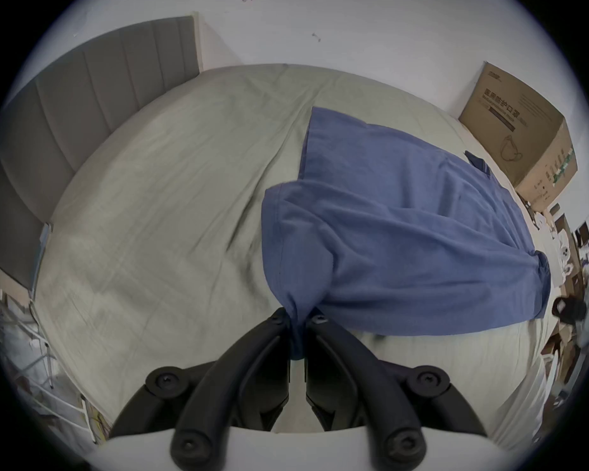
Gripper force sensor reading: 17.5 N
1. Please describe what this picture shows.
A black two-fingered gripper holds the edge of a blue garment spread over a pale, cloth-covered surface, with a grey padded panel on the left and a cardboard box on the right.
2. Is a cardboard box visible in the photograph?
Yes, a cardboard box is visible on the right side of the photograph.
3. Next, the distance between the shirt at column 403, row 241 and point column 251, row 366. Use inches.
Close to 6.2 inches.
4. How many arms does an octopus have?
An octopus has eight arms.
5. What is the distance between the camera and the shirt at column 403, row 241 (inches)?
5.9 inches or so.
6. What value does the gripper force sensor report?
17.5 N
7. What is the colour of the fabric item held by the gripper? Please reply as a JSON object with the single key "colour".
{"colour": "blue"}
